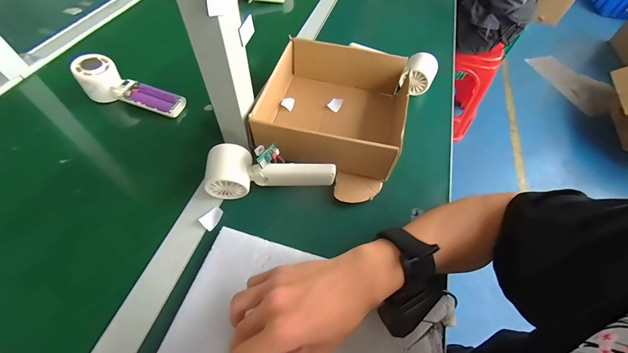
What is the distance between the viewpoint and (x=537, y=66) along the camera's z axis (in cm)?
174.6

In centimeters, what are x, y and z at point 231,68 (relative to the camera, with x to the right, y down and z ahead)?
(-9.0, -11.9, 29.6)

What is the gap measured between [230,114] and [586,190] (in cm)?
172.8

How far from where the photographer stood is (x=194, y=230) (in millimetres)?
337

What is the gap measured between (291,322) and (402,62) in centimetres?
41.4

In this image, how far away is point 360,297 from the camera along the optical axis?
0.735 ft

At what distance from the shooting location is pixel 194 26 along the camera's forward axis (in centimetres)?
26.0

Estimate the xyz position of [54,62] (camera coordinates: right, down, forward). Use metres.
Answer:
(-0.508, -0.224, 0.528)

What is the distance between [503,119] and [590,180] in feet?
1.589

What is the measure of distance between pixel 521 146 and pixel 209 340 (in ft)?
5.604

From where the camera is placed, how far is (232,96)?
0.326 metres

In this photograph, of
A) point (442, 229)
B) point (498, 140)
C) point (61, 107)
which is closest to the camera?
point (442, 229)

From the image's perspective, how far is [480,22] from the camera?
99.7 centimetres

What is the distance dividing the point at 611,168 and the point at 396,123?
1643 millimetres

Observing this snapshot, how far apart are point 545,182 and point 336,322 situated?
157.0 cm

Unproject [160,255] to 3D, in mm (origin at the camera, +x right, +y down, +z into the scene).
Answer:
(-179, 93, 317)

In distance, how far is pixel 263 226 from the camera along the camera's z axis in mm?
344

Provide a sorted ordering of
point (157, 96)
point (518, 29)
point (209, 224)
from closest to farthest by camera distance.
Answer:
point (209, 224)
point (157, 96)
point (518, 29)

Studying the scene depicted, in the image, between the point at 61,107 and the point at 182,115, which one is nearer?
the point at 182,115

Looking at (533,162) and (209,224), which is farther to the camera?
(533,162)

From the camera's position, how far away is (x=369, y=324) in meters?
0.283

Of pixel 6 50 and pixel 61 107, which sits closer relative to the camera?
pixel 6 50

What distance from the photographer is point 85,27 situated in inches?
21.64
